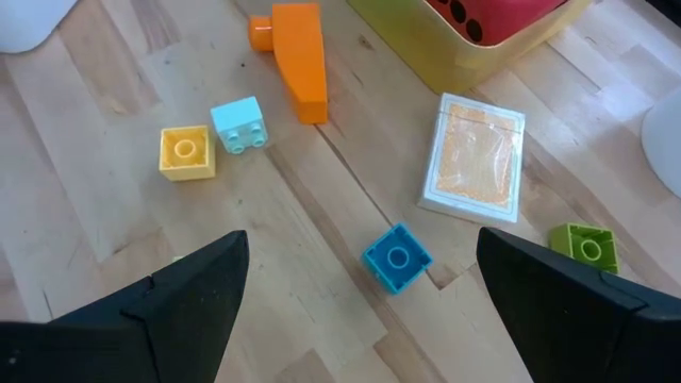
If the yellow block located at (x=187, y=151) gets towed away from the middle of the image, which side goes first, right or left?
left

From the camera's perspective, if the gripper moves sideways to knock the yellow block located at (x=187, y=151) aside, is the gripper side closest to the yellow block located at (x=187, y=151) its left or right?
left

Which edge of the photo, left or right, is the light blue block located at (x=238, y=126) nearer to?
left

